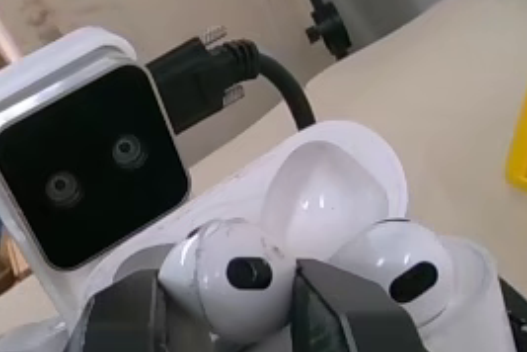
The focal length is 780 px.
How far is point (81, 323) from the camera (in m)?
0.080
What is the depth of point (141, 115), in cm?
18.2
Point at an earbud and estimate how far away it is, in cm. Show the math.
Location: (225, 271)
Opposite edges: (188, 238), (281, 327)
Size in pixels = sqrt((281 - 188)**2 + (327 - 238)**2) = 129 px
Actual size ~ 1.7 cm
Distance from the camera = focal length * actual size / size in pixels = 780 * 1.7 / 129 = 10.3 cm
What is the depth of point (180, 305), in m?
0.100
